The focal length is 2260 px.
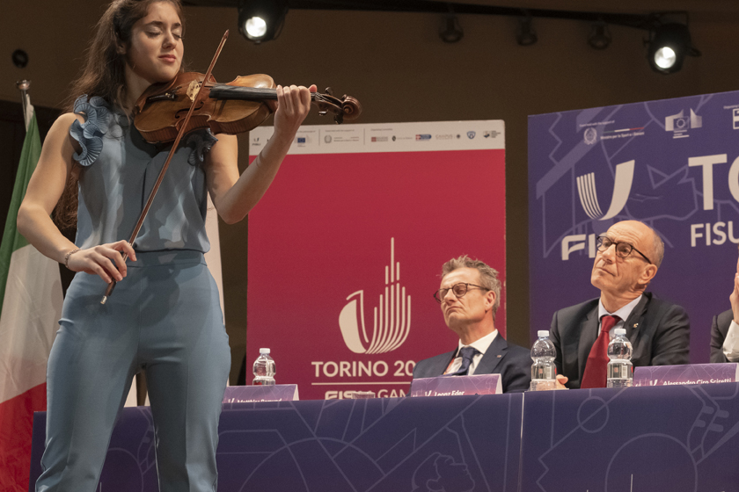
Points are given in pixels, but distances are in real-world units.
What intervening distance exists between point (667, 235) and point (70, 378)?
3859mm

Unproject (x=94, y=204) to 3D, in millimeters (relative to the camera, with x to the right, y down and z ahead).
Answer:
(-475, -72, 3920)

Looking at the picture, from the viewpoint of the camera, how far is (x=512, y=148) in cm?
1299

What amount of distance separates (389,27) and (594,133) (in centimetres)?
566

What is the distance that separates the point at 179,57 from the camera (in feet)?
13.5

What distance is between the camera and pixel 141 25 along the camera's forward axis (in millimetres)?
4023

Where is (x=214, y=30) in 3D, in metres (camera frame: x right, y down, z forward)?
(-0.86, -1.19, 12.50)

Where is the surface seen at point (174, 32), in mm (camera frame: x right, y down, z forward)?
(-350, -385, 4070)

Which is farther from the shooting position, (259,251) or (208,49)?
(208,49)

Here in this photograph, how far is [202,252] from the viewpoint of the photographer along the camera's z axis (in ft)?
13.1

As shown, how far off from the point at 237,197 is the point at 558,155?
3918 mm

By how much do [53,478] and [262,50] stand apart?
30.2 feet

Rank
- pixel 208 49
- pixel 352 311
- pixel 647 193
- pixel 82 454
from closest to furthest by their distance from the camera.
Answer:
pixel 82 454, pixel 647 193, pixel 352 311, pixel 208 49

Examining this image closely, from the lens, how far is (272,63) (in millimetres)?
12699

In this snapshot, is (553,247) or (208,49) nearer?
(553,247)

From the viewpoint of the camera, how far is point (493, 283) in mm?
8191

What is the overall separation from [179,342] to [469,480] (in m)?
1.72

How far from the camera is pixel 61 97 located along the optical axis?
11.9 metres

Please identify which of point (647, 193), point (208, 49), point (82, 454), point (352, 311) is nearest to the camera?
point (82, 454)

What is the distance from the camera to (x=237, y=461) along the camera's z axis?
5799 millimetres

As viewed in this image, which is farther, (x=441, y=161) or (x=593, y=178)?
(x=441, y=161)

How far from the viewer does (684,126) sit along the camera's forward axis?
7.18m

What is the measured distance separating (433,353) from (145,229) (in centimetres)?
494
